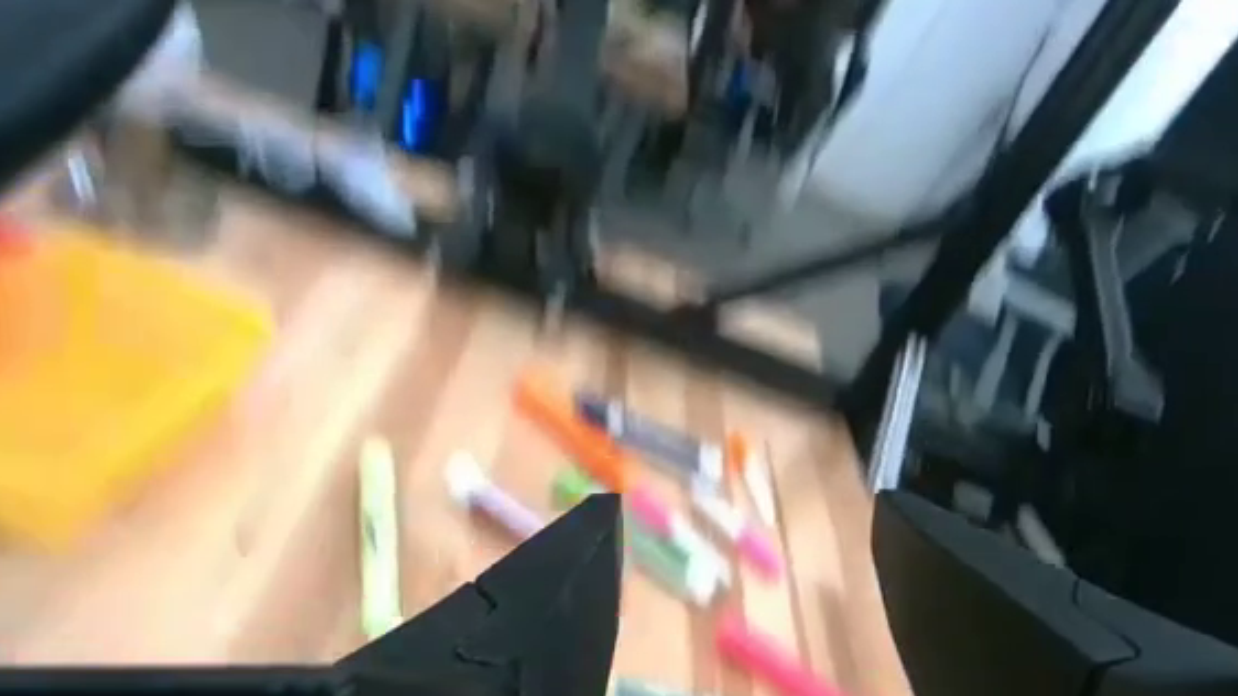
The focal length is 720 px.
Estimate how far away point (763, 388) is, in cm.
68.7
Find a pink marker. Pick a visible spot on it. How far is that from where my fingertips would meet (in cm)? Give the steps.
Where the fingertips would meet: pixel (755, 528), depth ~ 11.0 cm
Pink marker: pixel (732, 520), depth ~ 50.7 cm
Ahead = object depth - fingertip depth = 50.7 - 11.0 = 39.7 cm
Right of the fingertips ~ 2.0 cm
Down from the fingertips ~ 6.4 cm
Straight-line distance = sqrt(ahead**2 + right**2 + down**2) = sqrt(39.7**2 + 2.0**2 + 6.4**2) = 40.3 cm
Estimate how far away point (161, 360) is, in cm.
39.4
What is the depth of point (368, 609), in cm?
33.2
